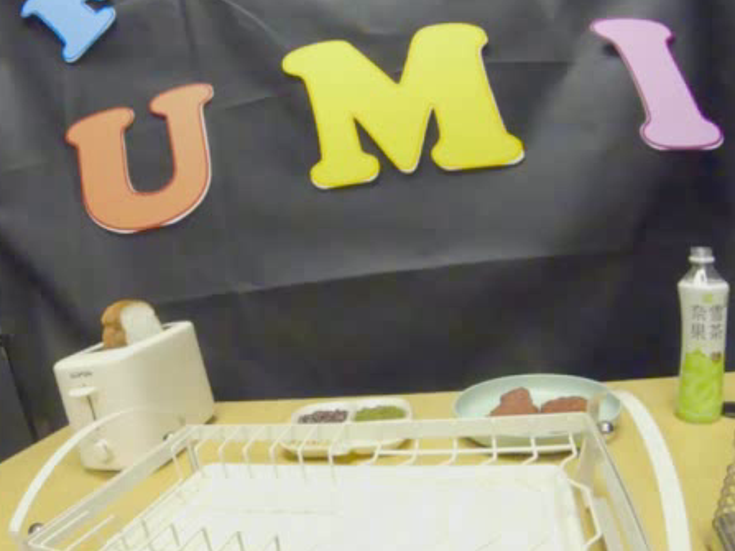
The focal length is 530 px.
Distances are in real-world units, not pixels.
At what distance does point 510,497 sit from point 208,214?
0.724 meters

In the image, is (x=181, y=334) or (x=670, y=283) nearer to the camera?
(x=181, y=334)

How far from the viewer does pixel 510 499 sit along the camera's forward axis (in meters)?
0.407

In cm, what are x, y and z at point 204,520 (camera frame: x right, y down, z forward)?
(-14.0, 24.8, 40.7)

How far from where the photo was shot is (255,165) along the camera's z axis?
35.19 inches

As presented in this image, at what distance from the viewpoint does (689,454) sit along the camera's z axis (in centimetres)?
45.6

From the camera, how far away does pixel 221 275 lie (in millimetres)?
906

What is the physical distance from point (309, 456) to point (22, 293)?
76.8 cm

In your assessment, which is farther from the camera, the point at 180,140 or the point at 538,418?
the point at 180,140

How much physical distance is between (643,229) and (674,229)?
6.5cm

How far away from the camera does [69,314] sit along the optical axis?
92.8 centimetres

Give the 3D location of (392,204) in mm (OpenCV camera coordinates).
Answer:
(44, -135, 872)

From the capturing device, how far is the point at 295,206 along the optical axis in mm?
890

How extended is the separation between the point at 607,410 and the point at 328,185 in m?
0.582

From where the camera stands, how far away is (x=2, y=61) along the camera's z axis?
904mm

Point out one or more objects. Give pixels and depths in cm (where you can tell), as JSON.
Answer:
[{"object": "little white dish", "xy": [331, 418]}, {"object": "white dish rack", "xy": [650, 505], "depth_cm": 37.2}, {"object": "tall green bottle", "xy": [701, 339], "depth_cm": 51.9}, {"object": "white toaster", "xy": [134, 392], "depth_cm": 53.6}]

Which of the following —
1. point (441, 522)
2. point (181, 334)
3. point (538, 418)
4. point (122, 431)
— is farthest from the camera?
point (181, 334)

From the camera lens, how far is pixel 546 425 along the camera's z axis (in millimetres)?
455
